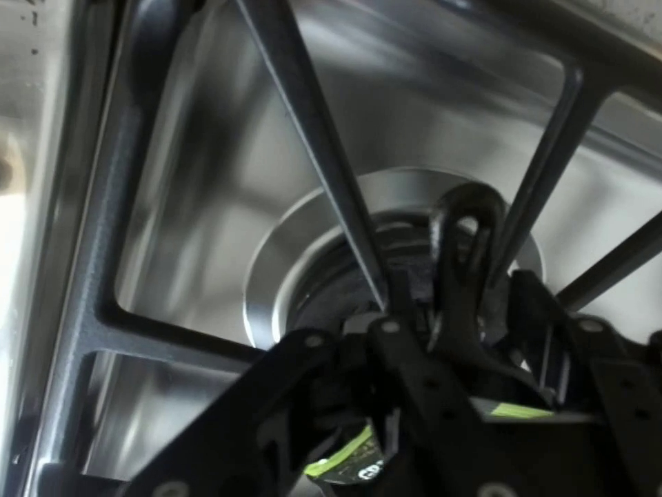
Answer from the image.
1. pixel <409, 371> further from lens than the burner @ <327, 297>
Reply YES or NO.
NO.
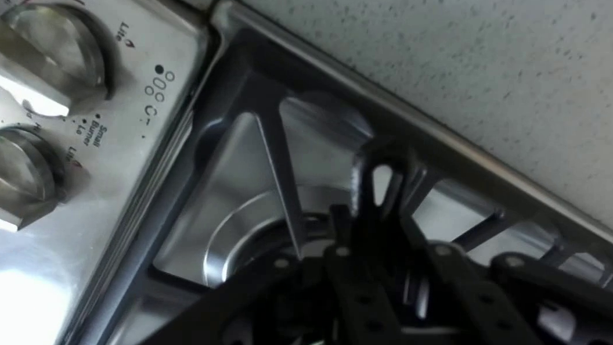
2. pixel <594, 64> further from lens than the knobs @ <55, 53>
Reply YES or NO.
YES.
